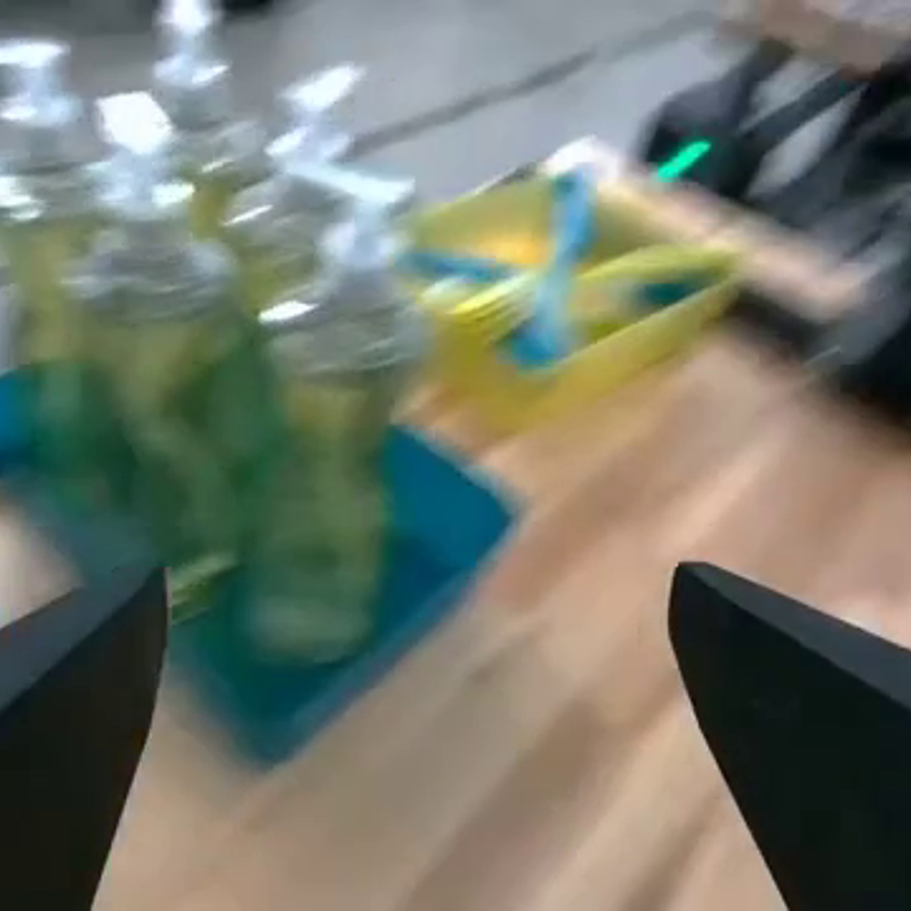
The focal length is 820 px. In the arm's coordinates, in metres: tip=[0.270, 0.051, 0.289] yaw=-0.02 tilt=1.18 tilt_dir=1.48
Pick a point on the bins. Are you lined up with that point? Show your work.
Bins: at (279, 694)
Where the gripper would land if lowered straight down: below the picture
Gap right in the picture ≈ -0.003 m
Gap up in the picture ≈ 0.157 m
Picture right, in the arm's axes = (cos(yaw), sin(yaw)) = (cos(-0.02), sin(-0.02)) = (1.000, -0.020)
Picture up, in the arm's axes = (-sin(yaw), cos(yaw)) = (0.020, 1.000)
Move = gap right * picture right + gap up * picture up = -0.003 * (1.000, -0.020) + 0.157 * (0.020, 1.000) = (0.000, 0.157) m
Target = tip + move = (0.270, 0.051) + (0.000, 0.157) = (0.270, 0.208) m
Distance to move = sqrt(0.000^2 + 0.157^2) = 0.157 m
Lined up (within 0.02 m)? 0.157 >= 0.02, so no
